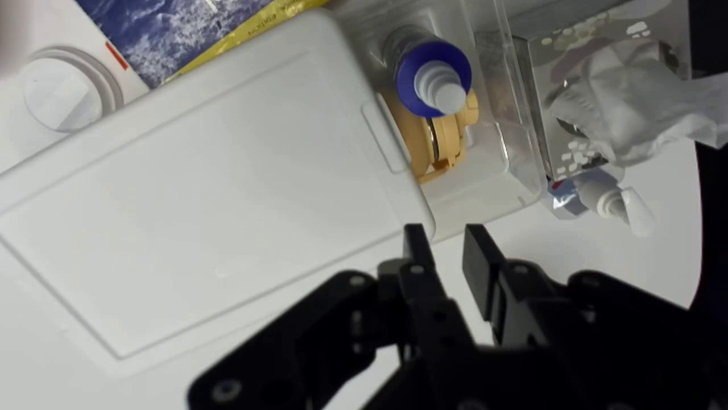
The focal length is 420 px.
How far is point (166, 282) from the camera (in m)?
0.343
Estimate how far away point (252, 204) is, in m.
0.323
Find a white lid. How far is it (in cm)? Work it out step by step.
Position in the image: (438, 86)
Edges: (426, 103), (457, 72)
Span in pixels = √((457 - 426)² + (103 - 72)²) = 44 px
Real span ≈ 2.5 cm
Distance from the camera = focal length × real span / span in pixels = 420 × 2.5 / 44 = 23.9 cm
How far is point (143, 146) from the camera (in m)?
0.298
